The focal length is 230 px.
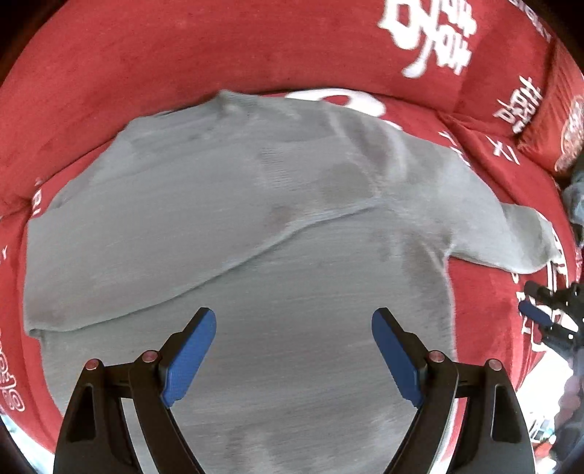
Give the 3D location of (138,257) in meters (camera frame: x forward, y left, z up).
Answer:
(0.156, 0.127, -0.008)

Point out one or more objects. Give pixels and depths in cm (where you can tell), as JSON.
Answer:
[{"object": "red sofa seat", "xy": [485, 303]}, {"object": "grey knitted sweater", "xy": [234, 226], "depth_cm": 16.8}, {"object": "red pillow", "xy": [562, 120]}]

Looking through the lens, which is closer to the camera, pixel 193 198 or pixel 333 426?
pixel 333 426

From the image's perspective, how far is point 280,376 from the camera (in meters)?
0.138

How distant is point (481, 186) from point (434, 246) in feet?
0.458

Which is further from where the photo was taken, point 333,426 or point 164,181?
point 164,181

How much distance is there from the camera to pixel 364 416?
0.131 meters

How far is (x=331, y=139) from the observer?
19.8 cm

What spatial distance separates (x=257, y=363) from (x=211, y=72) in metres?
0.258

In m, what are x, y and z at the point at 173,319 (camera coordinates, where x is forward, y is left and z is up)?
(0.144, 0.087, -0.053)

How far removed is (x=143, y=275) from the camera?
0.152 m

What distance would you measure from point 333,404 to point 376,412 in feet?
0.126

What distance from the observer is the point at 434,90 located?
0.216 metres

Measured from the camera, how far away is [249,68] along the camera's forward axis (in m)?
0.168

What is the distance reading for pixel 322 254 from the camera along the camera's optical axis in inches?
6.51

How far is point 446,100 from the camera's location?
0.233 metres

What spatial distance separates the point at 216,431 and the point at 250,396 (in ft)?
0.148
